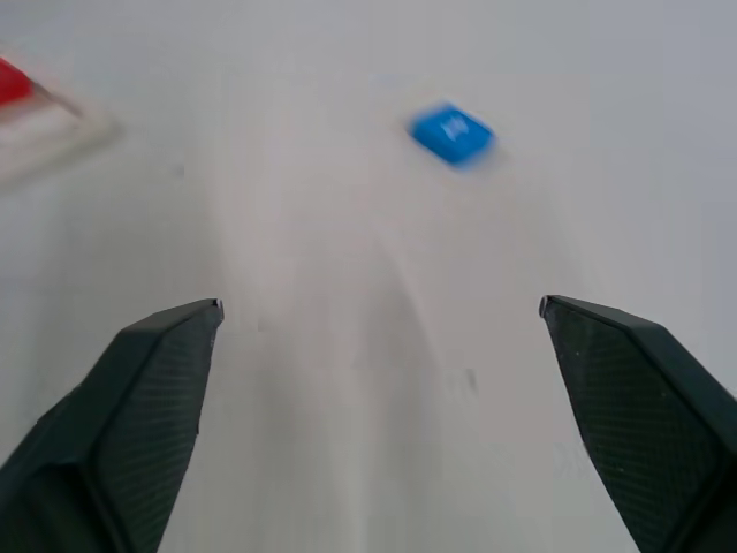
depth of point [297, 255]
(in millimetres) 186 millimetres
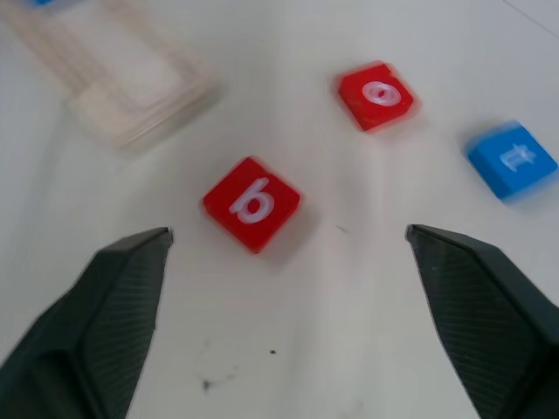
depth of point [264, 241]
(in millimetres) 153 millimetres
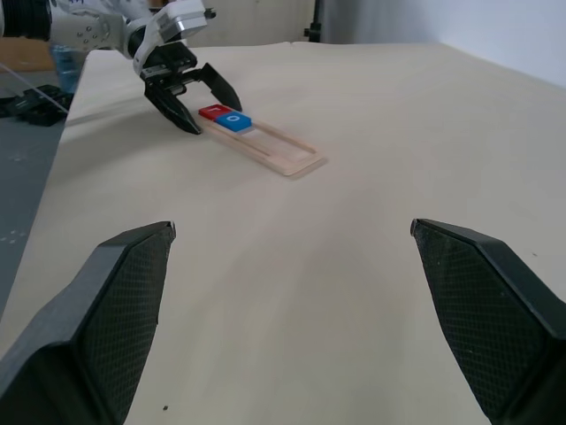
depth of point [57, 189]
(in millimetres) 324 millimetres
